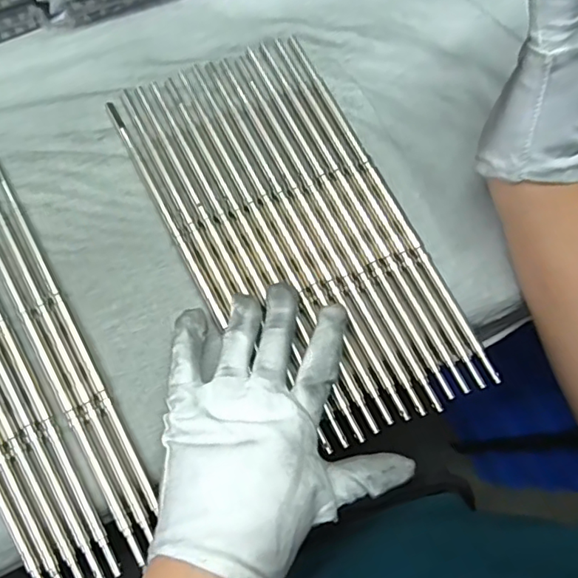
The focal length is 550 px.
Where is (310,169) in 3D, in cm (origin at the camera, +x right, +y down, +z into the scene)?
(1.2, -7.5, 36.7)

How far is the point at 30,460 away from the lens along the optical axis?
291 millimetres

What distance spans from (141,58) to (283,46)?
0.10 metres

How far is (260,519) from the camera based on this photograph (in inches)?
9.65

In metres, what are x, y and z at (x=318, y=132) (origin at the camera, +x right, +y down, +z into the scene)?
(0.017, -0.100, 0.377)

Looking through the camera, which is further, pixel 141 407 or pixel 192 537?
pixel 141 407

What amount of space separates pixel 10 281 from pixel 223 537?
20.2 cm

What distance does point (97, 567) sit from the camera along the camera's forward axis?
0.28 meters

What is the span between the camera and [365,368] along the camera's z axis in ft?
1.07

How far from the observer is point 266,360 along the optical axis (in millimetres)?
301

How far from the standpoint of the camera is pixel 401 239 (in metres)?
0.36

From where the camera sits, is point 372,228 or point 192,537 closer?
point 192,537

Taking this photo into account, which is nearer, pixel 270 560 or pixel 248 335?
pixel 270 560

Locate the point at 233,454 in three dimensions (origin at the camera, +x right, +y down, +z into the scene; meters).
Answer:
(-0.028, 0.082, 0.264)

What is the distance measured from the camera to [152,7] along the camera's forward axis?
1.315 feet

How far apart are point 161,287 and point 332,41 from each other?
0.21 m

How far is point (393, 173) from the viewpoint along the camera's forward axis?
0.37m

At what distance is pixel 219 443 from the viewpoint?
0.27 m

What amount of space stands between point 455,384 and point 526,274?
79mm

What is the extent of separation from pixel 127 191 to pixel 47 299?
8.6cm

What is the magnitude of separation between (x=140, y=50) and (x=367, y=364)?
0.26 metres

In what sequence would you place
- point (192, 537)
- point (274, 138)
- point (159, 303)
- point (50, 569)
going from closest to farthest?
point (192, 537), point (50, 569), point (159, 303), point (274, 138)

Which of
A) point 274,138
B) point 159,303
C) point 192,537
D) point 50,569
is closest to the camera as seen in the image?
point 192,537
